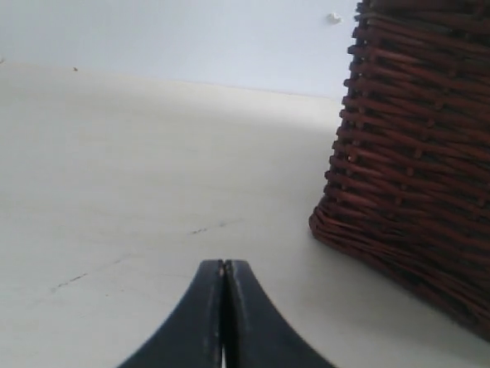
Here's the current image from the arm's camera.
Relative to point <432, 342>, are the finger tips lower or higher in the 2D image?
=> Higher.
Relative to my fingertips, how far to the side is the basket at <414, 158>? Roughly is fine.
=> 5 inches right.
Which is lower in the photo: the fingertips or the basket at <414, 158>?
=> The fingertips.
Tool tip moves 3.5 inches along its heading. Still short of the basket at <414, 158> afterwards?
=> Yes.
